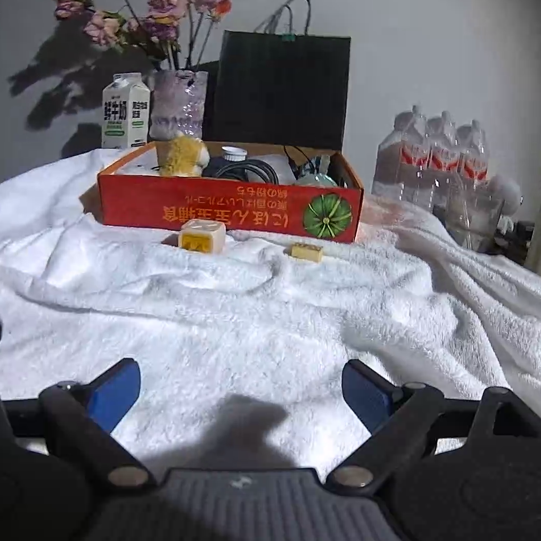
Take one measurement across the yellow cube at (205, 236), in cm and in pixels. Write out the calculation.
Real size: about 4.8 cm
Endpoints: (179, 233), (225, 239)
Size in pixels = sqrt((225 - 179)^2 + (239 - 233)^2) = 46 px
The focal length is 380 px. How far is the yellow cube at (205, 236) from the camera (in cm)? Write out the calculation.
Depth = focal length * real size / size in pixels = 380 * 4.8 / 46 = 39.7 cm
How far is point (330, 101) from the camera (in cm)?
60.3
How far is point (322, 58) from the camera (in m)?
0.585
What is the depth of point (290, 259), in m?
0.380
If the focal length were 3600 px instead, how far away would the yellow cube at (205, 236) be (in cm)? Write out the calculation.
Depth = focal length * real size / size in pixels = 3600 * 4.8 / 46 = 375.7 cm
